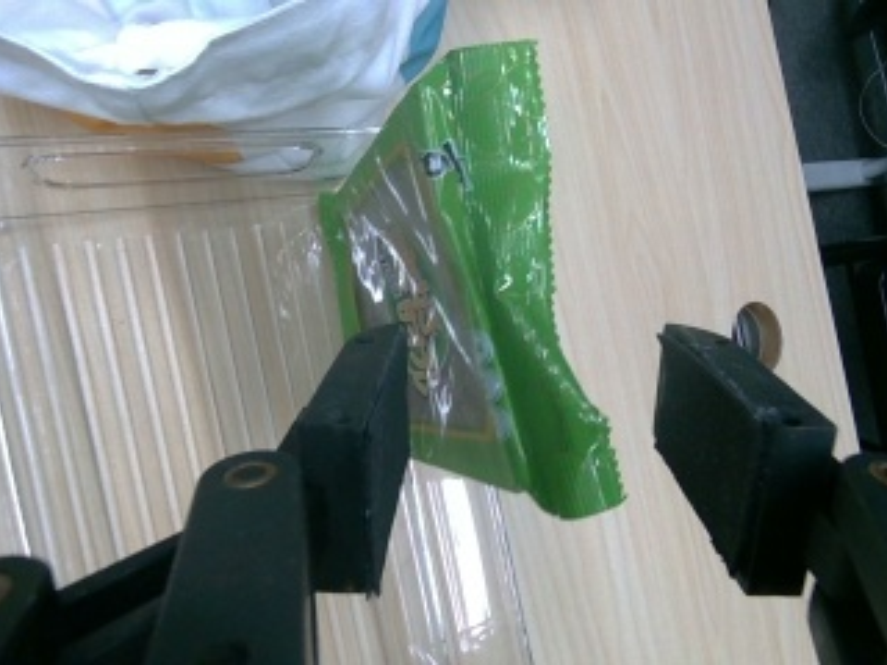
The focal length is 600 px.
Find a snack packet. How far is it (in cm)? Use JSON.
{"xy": [475, 278], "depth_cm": 14.8}
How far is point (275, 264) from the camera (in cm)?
26.0
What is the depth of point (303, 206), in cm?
26.7
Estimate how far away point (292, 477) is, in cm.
6.5
